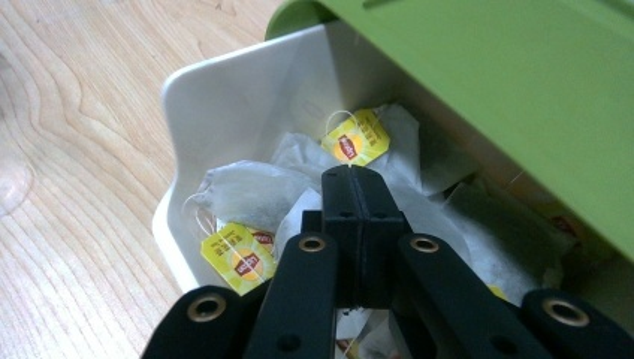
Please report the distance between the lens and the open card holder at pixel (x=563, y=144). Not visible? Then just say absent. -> absent
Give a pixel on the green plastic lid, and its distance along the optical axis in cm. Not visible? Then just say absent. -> (x=524, y=90), 9.9 centimeters
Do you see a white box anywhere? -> Yes
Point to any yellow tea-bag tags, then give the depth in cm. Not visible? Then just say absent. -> (x=356, y=138), 16.4 centimeters
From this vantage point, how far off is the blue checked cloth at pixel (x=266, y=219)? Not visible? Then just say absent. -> absent
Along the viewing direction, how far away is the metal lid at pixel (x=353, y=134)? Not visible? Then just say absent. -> absent
